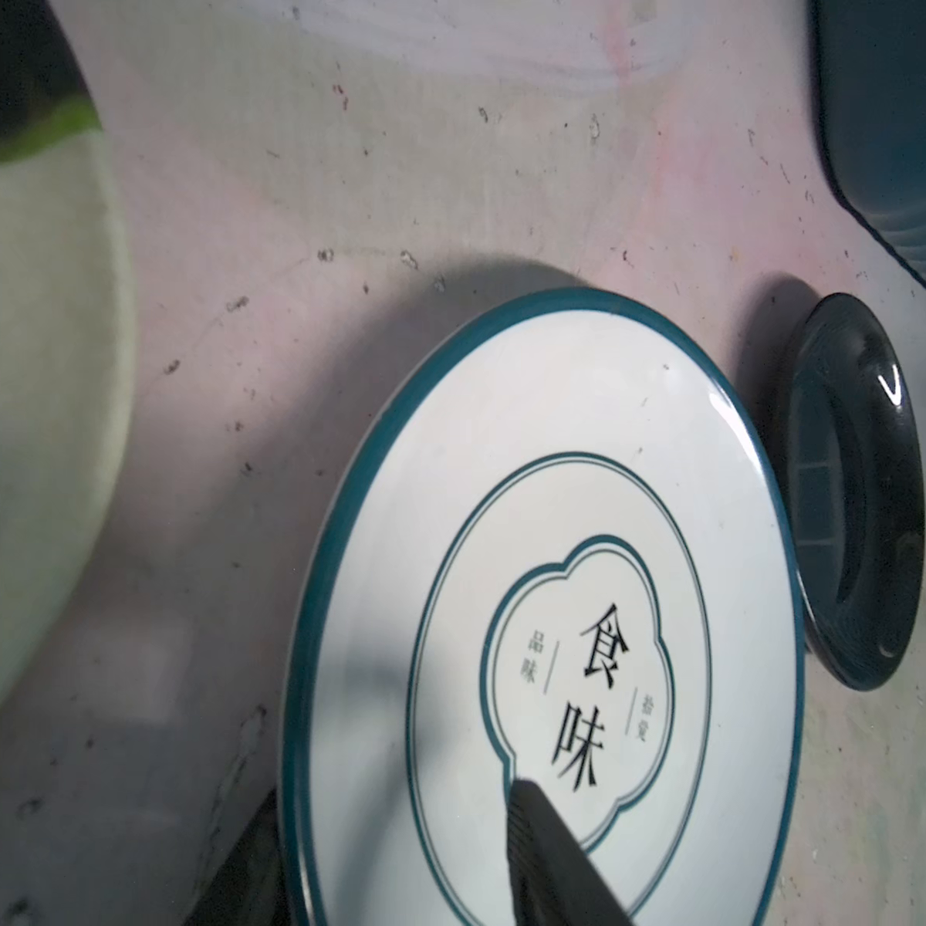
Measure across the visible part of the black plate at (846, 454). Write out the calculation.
Actual size: about 14.7 cm
Edges: (817, 306), (890, 675)
Size in pixels = sqrt((890 - 817)^2 + (675 - 306)^2) = 376 px
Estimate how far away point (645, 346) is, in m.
0.134
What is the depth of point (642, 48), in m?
0.173
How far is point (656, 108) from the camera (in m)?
0.177
